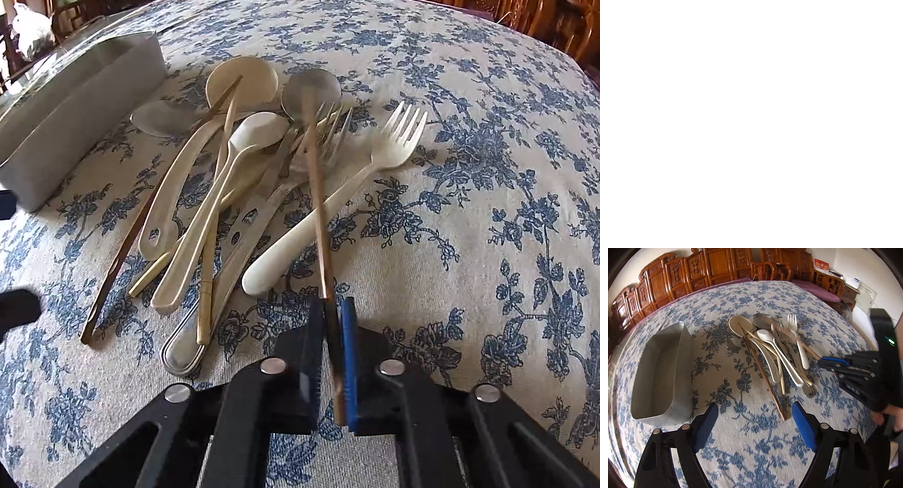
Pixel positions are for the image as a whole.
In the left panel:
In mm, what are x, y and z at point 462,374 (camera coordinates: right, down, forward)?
(68, 57, 110)

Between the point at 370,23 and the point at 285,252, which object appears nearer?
the point at 285,252

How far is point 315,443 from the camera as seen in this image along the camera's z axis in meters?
0.102

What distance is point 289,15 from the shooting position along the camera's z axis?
35.6 cm

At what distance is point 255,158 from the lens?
0.171 metres

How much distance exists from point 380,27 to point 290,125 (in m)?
0.257

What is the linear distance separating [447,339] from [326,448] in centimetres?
6.9

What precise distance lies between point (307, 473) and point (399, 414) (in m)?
0.061

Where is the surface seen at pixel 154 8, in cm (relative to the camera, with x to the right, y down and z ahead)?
(-37.9, -56.3, 52.6)

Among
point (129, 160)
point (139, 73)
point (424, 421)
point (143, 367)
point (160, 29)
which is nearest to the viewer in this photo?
point (424, 421)

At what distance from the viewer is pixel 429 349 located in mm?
118

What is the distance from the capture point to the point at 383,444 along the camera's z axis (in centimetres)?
9.9

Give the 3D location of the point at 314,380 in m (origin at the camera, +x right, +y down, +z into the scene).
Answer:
(0.003, 0.037, 0.077)

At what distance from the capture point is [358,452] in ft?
0.324

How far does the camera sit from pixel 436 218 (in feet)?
0.502

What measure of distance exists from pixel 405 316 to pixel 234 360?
0.077m

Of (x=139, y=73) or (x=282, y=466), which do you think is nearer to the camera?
(x=282, y=466)

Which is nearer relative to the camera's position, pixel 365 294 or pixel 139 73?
pixel 365 294

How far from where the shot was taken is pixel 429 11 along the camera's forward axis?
0.375 meters

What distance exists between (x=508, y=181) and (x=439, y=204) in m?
0.062

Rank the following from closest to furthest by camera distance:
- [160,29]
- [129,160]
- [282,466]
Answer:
1. [282,466]
2. [129,160]
3. [160,29]

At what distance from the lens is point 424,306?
0.129 m

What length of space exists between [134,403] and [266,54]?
318 millimetres
